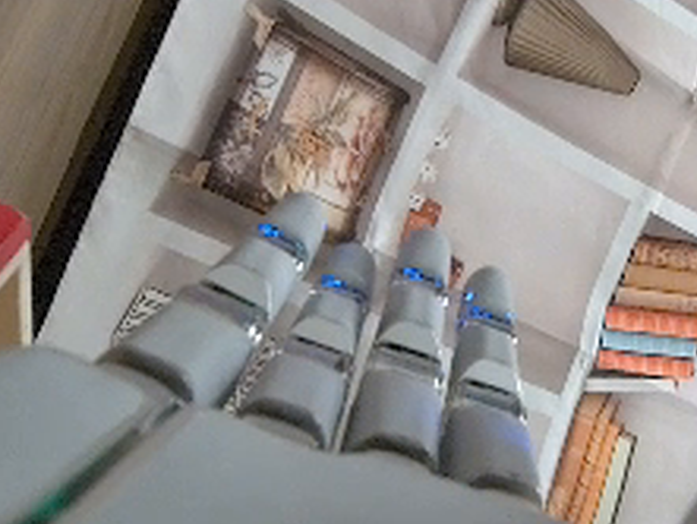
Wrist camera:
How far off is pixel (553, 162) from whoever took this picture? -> around 57.9cm
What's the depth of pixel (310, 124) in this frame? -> around 56.3cm
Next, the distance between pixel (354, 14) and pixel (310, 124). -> around 8.7cm
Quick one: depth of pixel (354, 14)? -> around 56.2cm
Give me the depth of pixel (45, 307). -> around 56.0cm
